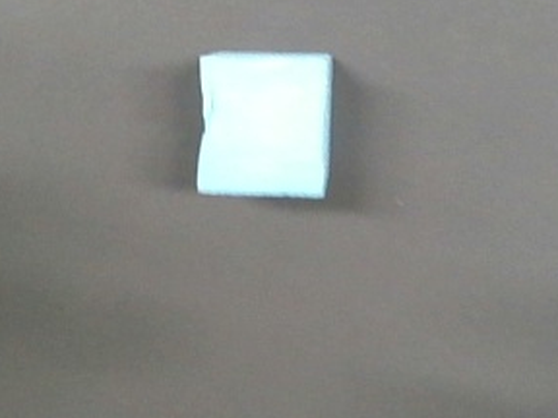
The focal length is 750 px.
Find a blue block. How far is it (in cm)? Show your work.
Pixel: (264, 122)
Endpoints: (263, 195), (266, 52)
Span in the image = √((266 - 263)² + (195 - 52)²) = 143 px
Real span ≈ 7.0 cm
Distance = focal length · real span / span in the image = 750 · 7.0 / 143 = 36.7 cm
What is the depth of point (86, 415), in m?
0.434
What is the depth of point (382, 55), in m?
0.377
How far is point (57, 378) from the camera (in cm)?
43.0
